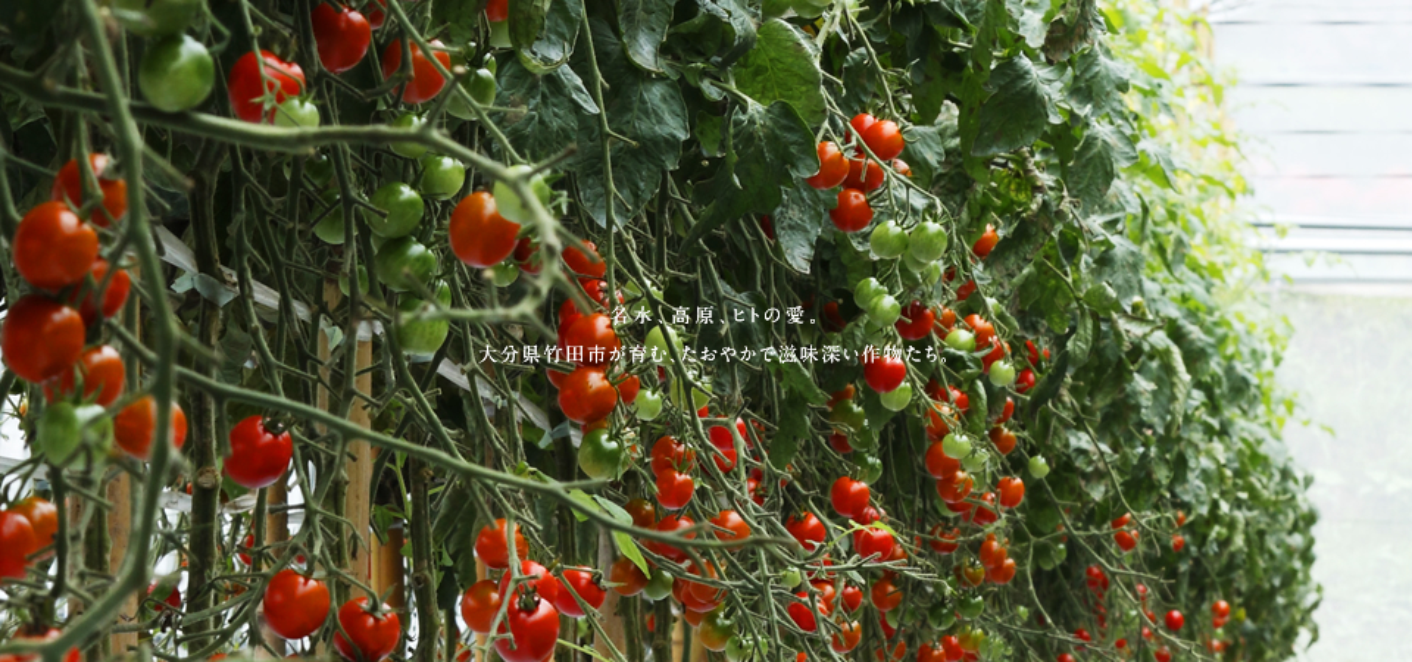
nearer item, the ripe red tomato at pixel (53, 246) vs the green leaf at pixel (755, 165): The ripe red tomato
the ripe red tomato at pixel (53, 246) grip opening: 3 cm
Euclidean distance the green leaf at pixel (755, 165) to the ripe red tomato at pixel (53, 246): 45 cm
